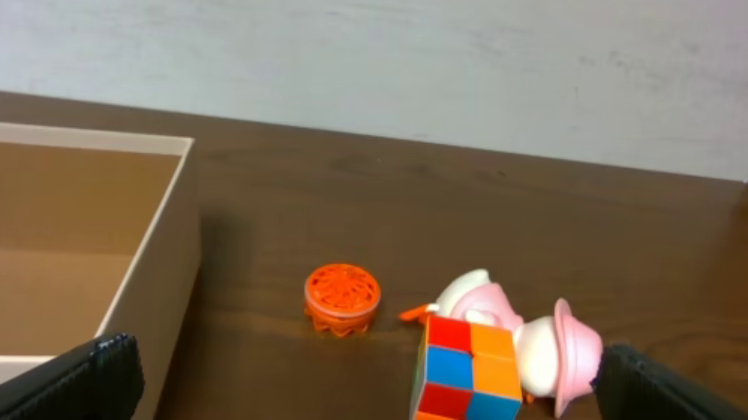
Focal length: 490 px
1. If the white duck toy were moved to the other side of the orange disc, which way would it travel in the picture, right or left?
Left.
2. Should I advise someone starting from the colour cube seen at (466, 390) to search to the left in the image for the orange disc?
Yes.
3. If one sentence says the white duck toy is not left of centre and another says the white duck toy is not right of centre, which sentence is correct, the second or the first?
The first.
